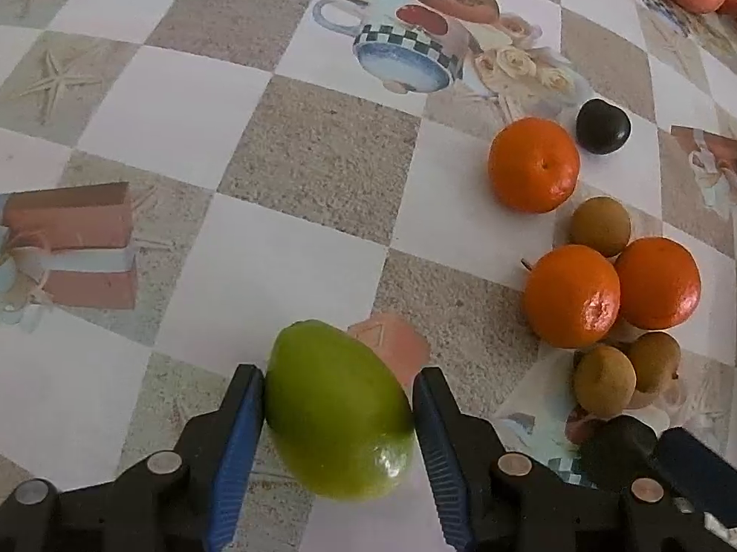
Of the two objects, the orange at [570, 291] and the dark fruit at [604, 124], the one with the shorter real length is the dark fruit.
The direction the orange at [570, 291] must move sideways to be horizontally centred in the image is left.
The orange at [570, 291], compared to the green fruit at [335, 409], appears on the right side in the image.
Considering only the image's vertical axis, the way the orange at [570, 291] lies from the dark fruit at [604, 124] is down.
